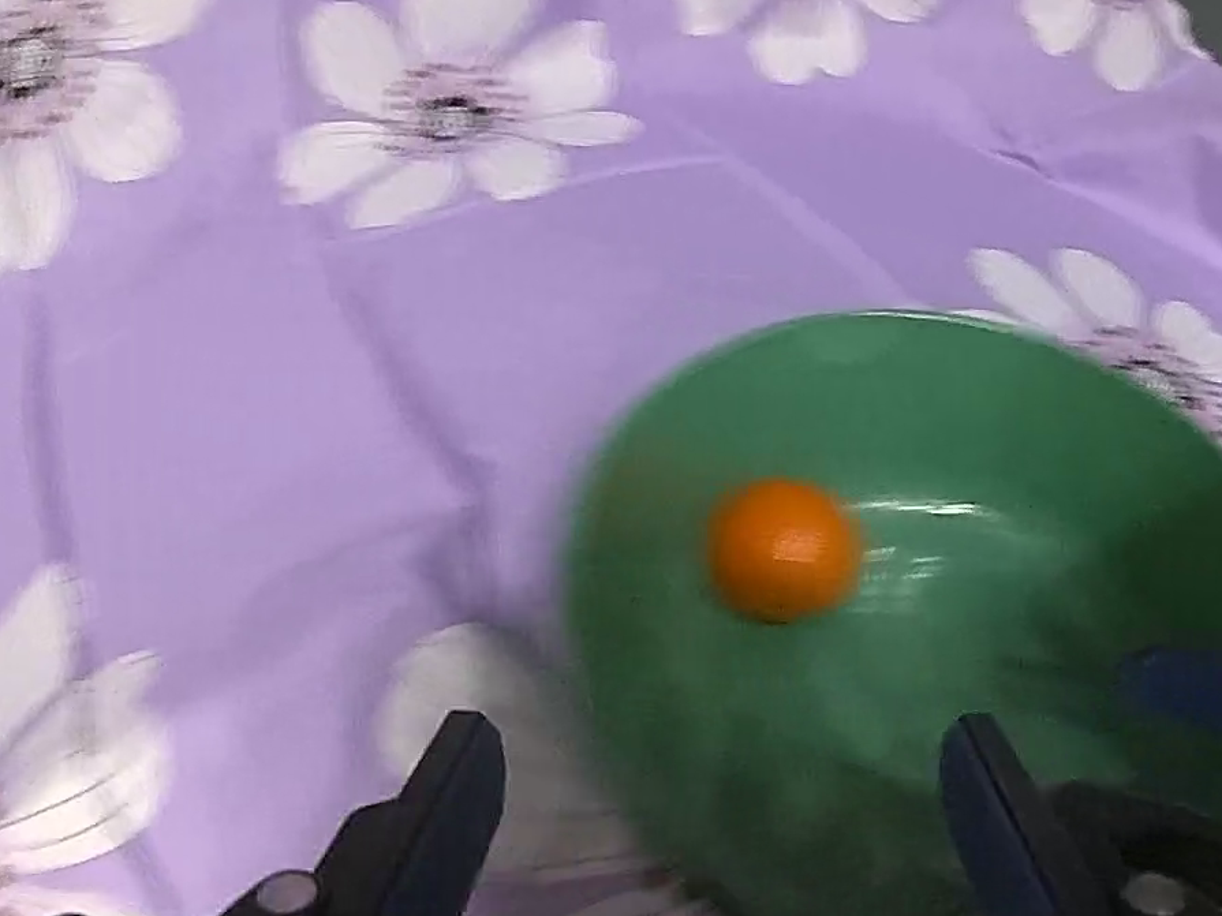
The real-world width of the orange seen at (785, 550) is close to 4.7 centimeters.
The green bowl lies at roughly 28.4 centimeters from the camera.
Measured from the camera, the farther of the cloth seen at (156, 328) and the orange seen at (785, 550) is the cloth.
